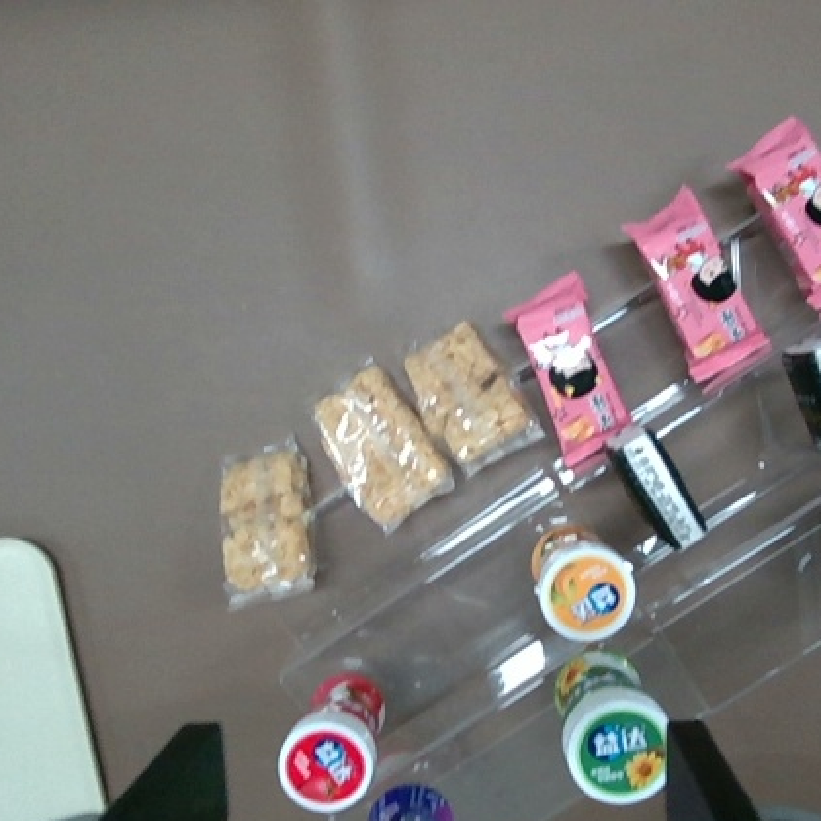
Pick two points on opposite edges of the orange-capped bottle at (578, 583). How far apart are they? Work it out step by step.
Real size ≈ 5.5 cm
Opposite edges: (535, 591), (632, 575)
Size in the image = √((632 − 535)² + (591 − 575)²) = 98 px
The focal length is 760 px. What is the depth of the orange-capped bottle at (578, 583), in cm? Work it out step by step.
Distance from the camera = focal length × real size / size in the image = 760 × 5.5 / 98 = 42.7 cm
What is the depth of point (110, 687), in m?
0.600
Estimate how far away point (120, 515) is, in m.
0.588
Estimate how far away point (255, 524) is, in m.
0.548
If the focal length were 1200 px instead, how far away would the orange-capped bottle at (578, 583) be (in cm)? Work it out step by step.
Distance from the camera = focal length × real size / size in the image = 1200 × 5.5 / 98 = 67.3 cm
